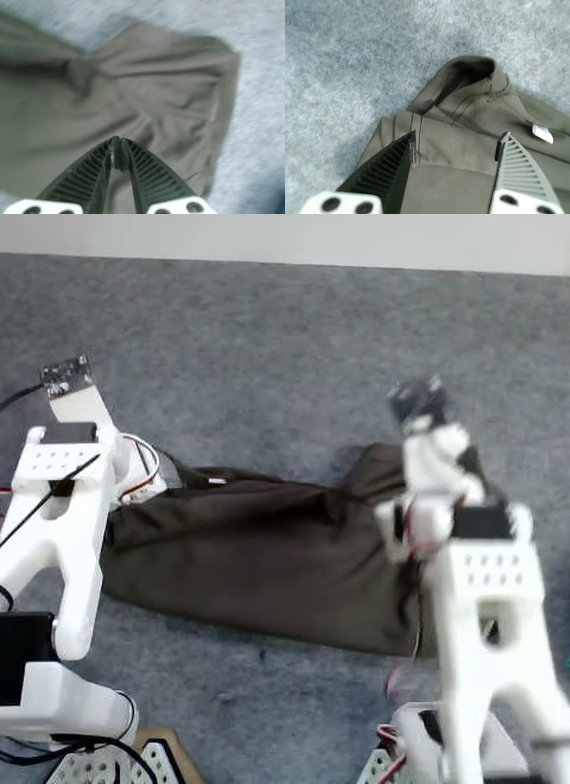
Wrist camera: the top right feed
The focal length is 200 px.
Camera-to-collar located at column 472, row 69 range, in cm?
13.4 centimetres, roughly.
Does the spot at pixel column 307, row 94 fall at a range of less than 30 centimetres from the camera? Yes or no?
Yes.
Please tell me the depth of the spot at pixel column 373, row 27 as seen from the camera. I need it in cm.
Estimated at 12.9 centimetres.
